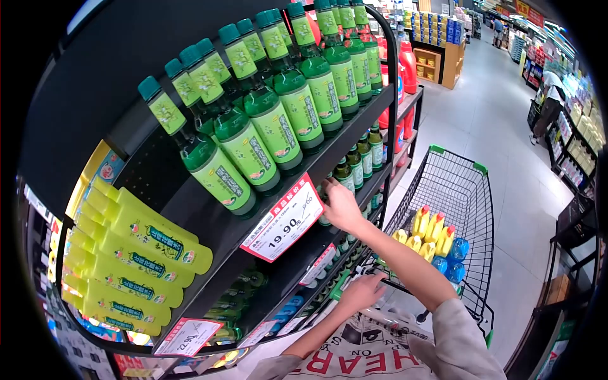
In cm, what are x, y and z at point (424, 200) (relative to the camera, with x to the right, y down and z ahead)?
(65.1, 4.4, 102.3)

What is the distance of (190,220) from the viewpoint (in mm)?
324

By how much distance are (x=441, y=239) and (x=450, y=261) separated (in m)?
0.119

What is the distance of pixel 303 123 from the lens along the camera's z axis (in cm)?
28.0

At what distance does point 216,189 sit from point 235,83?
0.146 meters

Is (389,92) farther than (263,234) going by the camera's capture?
Yes

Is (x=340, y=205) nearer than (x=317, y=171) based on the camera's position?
No

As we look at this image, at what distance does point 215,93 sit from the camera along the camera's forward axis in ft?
0.560

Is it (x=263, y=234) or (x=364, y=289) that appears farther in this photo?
(x=364, y=289)

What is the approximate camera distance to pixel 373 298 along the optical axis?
0.401m

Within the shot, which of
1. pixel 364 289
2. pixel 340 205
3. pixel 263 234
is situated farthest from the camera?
pixel 364 289

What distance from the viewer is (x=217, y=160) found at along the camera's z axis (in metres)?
0.206

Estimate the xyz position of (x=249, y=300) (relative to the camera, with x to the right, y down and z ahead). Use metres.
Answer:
(-0.204, 0.337, 0.518)

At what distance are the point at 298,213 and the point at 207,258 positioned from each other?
16.7cm

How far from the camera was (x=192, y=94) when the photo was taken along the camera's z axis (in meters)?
0.186

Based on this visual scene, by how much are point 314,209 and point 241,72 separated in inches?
9.56

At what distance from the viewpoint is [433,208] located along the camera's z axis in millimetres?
983

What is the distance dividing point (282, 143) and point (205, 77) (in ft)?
0.460

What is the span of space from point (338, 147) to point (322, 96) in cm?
9.1

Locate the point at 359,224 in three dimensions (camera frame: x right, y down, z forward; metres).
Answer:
(0.085, 0.060, 0.354)

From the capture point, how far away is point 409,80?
0.895 meters

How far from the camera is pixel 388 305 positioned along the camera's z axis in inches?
43.70

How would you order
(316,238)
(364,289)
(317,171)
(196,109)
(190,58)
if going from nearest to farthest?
(190,58)
(196,109)
(317,171)
(364,289)
(316,238)
